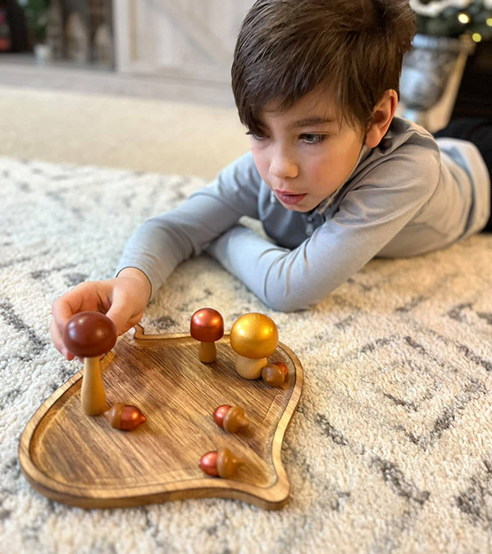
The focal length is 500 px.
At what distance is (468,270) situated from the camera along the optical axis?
926mm

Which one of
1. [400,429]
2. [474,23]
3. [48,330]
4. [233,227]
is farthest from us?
[474,23]

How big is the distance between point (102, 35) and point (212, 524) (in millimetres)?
2406

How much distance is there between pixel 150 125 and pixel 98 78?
0.66 m

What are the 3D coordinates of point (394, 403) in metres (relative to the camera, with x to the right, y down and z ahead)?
(0.17, 0.15, 0.58)

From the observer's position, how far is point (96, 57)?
2375mm

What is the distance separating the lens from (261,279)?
2.49 feet

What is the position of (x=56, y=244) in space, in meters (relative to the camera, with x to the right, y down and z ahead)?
(-0.33, -0.06, 0.87)

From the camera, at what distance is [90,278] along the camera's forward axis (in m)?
0.78

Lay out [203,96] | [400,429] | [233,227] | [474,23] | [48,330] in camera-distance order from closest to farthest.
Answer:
[400,429], [48,330], [233,227], [474,23], [203,96]

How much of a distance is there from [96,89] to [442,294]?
1908mm

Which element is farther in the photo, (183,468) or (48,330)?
(48,330)

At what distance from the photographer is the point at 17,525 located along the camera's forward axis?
0.42 meters

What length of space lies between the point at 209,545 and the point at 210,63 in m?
2.07

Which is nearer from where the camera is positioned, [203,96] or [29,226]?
[29,226]

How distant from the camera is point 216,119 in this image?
75.2 inches

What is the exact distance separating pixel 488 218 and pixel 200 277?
63 cm

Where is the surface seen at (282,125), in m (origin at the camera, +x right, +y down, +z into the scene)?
(0.04, -0.17, 0.58)

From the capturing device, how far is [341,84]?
1.85 ft

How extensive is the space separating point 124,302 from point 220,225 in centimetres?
32

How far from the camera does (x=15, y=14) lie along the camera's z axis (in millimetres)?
2393

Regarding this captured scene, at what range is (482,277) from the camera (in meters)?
0.91

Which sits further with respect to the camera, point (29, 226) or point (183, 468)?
point (29, 226)
